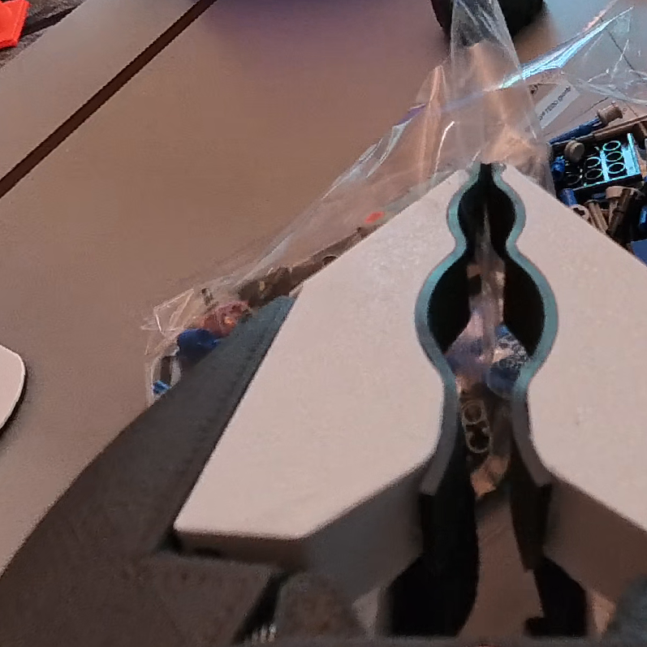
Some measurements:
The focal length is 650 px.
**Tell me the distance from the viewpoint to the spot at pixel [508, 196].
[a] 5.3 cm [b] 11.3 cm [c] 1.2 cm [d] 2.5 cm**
b

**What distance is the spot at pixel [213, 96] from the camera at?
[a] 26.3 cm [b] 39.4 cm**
b

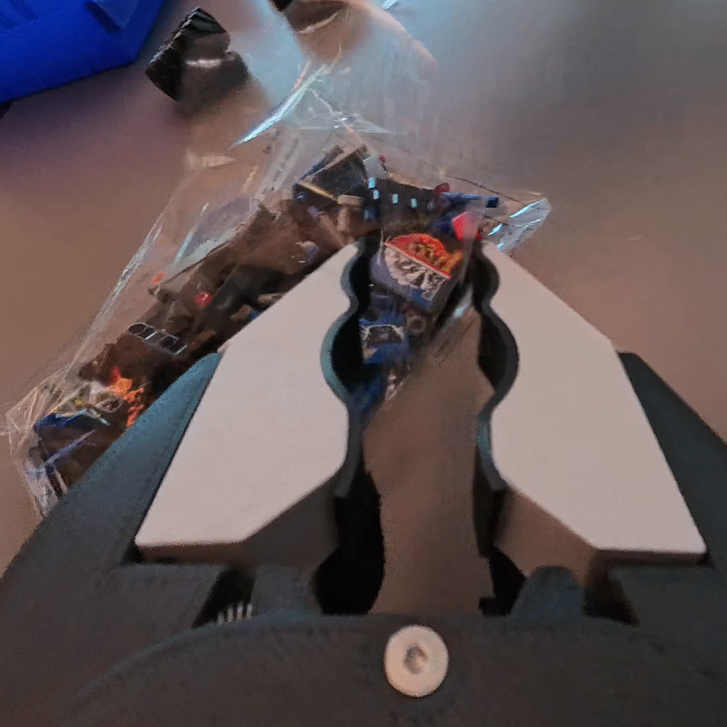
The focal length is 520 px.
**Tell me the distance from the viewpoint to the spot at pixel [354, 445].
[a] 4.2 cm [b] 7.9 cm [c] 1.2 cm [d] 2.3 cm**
b

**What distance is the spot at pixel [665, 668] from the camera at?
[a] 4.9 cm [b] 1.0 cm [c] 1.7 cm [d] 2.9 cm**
a

